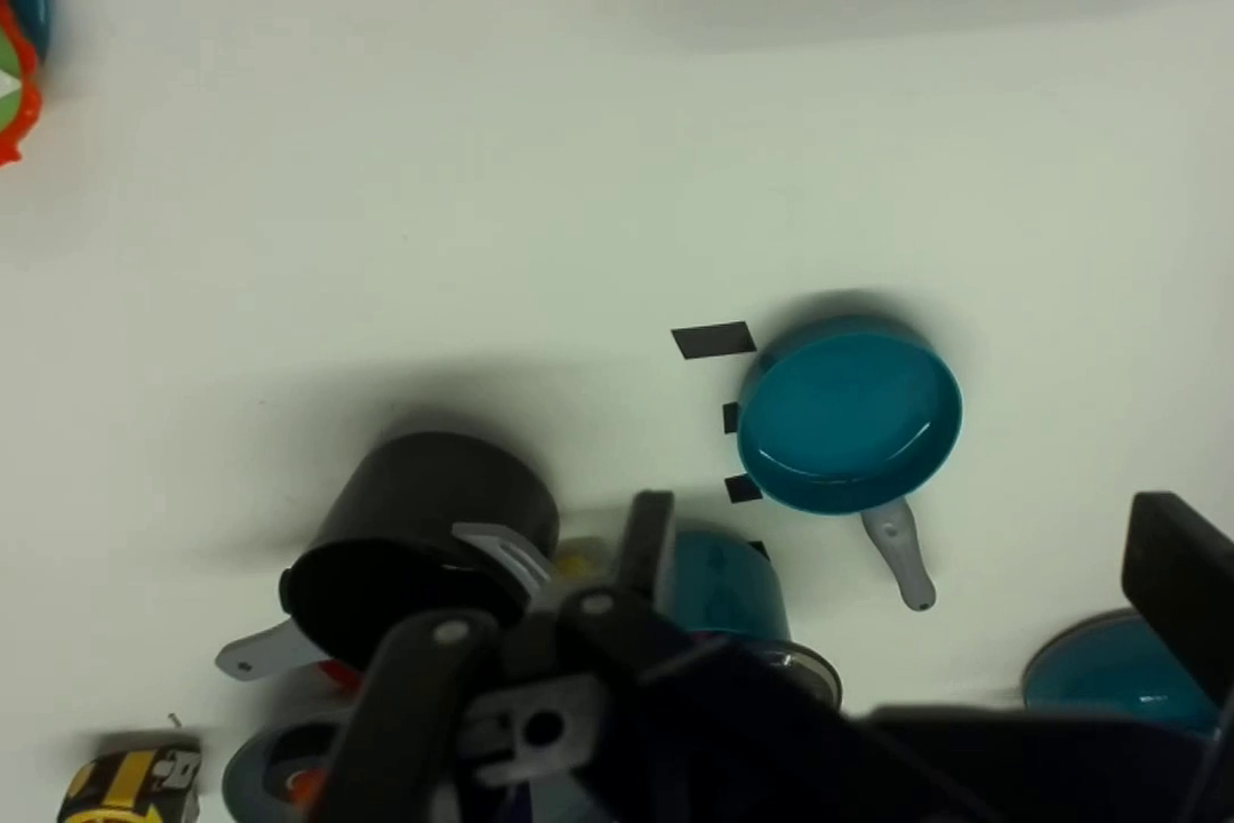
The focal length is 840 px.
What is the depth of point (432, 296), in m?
0.389
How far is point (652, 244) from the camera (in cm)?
38.4
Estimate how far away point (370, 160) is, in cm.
35.1
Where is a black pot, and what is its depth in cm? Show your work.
Pixel: (382, 569)
Opposite edges: (353, 666), (503, 450)
Span in the image = √((503 - 353)² + (666 - 450)²) = 263 px
Physical span ≈ 13.2 cm
Distance = focal length · physical span / span in the image = 840 · 13.2 / 263 = 42.2 cm
